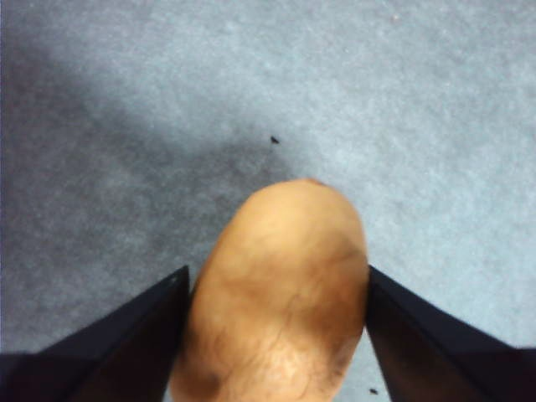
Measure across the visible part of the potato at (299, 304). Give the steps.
Real size ≈ 4.9 cm
Opposite edges: (197, 278), (362, 321)
Size in pixels = √((362 − 197)² + (321 − 278)²) = 171 px
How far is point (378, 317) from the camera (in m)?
0.11
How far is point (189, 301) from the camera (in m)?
0.11
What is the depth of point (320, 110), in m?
0.16
